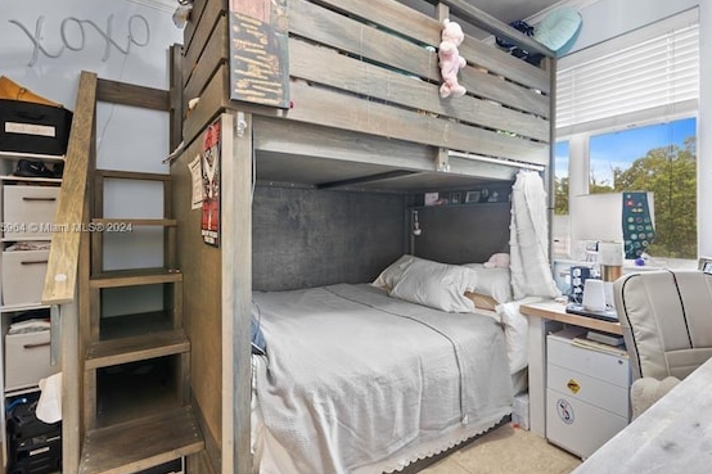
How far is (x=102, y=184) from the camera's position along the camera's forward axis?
95.5 inches

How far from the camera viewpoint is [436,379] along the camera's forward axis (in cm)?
181

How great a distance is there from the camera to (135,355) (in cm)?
164

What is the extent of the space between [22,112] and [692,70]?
147 inches

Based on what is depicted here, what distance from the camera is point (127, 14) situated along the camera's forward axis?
2677mm

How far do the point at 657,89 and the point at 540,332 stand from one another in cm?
163

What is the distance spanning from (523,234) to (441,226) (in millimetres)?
1007

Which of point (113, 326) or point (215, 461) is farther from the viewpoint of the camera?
point (113, 326)

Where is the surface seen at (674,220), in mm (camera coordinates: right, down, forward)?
(1860, -98, 2032)

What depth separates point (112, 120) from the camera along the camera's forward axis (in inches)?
104

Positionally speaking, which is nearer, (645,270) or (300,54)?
(300,54)

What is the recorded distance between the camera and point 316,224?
319 cm

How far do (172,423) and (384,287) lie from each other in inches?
73.5

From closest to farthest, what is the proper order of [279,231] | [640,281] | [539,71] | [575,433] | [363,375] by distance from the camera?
[640,281] < [363,375] < [575,433] < [539,71] < [279,231]

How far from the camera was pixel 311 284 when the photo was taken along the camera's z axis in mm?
3202

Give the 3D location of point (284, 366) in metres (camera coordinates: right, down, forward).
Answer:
(-0.29, 0.54, 1.56)

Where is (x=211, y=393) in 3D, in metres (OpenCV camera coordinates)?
(-0.55, 0.60, 1.47)

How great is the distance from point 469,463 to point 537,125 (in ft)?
6.85

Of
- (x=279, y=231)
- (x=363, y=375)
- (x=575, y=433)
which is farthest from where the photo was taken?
(x=279, y=231)

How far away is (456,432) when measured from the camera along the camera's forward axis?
1.93 m

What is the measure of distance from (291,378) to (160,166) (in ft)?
6.88

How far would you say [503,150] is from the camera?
2.18 metres

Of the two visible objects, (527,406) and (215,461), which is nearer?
(215,461)
